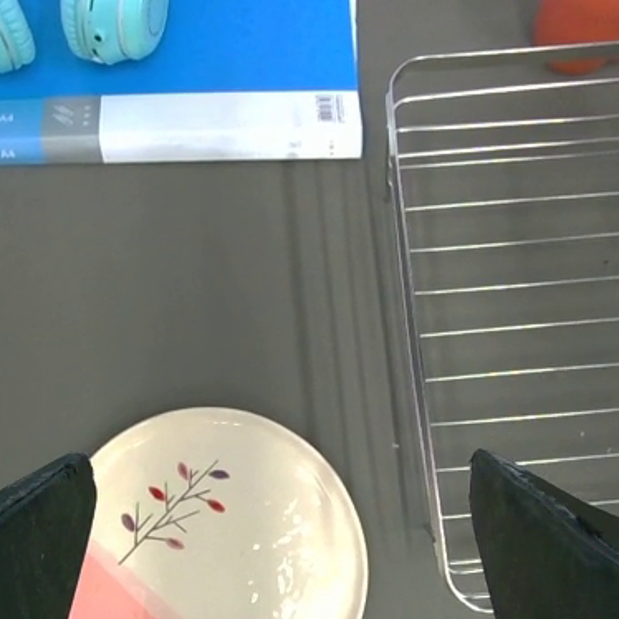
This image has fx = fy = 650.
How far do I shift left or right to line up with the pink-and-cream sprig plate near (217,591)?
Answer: left 3.9 centimetres
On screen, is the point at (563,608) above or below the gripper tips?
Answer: below
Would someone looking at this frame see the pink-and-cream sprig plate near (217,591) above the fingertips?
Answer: no
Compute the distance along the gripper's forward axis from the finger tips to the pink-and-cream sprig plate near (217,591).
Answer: 8.7 centimetres
